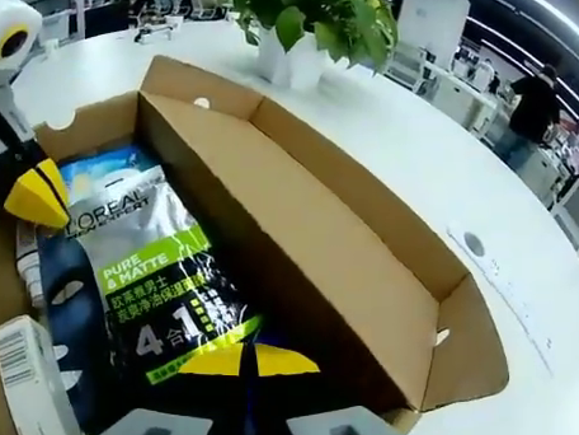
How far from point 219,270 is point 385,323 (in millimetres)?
89

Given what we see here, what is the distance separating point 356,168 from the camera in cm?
24.8

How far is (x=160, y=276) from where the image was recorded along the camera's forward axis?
12.5 centimetres

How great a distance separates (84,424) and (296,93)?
550 mm

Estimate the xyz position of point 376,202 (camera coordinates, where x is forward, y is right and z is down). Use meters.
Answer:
(0.237, 0.080, -0.014)

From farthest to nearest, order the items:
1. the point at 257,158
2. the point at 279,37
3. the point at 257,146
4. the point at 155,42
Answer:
the point at 155,42, the point at 279,37, the point at 257,146, the point at 257,158

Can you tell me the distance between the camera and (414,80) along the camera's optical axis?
250.3 centimetres

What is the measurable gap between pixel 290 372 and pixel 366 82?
0.811 metres

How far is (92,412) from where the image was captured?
72 millimetres

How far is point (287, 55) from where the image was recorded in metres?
0.447

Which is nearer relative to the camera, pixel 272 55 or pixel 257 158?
pixel 257 158

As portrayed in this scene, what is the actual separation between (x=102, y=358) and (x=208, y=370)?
0.207 feet

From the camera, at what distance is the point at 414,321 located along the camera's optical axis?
0.453 ft

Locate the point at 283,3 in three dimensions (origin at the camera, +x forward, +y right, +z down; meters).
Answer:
(0.340, 0.007, -0.354)

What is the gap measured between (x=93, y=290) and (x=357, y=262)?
0.151 meters

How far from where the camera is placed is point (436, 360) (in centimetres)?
11.0

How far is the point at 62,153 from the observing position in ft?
0.555

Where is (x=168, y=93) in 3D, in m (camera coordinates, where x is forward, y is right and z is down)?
(0.220, -0.112, -0.122)

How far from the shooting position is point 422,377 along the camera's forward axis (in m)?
0.094

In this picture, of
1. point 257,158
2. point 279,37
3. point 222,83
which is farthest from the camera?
point 279,37

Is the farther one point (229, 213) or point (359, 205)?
point (359, 205)

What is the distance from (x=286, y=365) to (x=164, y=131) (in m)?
0.170

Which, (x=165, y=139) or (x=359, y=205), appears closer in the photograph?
(x=165, y=139)
